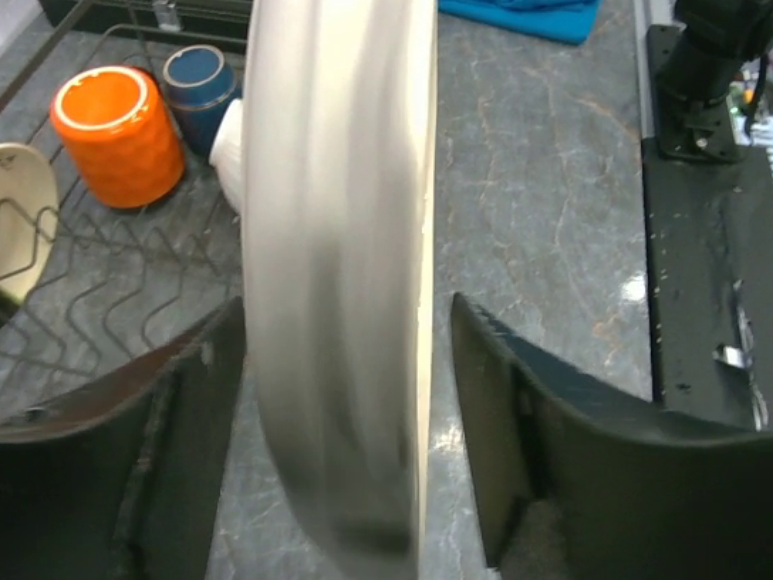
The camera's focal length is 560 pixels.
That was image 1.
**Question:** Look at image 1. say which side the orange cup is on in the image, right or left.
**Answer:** left

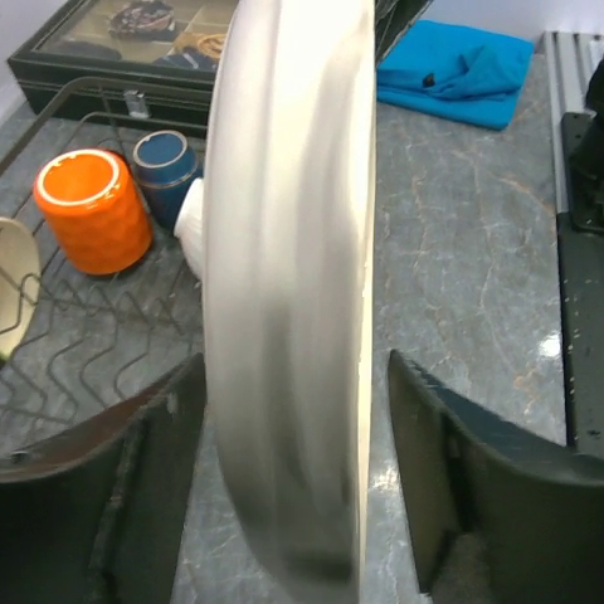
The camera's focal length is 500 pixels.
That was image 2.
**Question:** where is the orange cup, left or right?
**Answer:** left

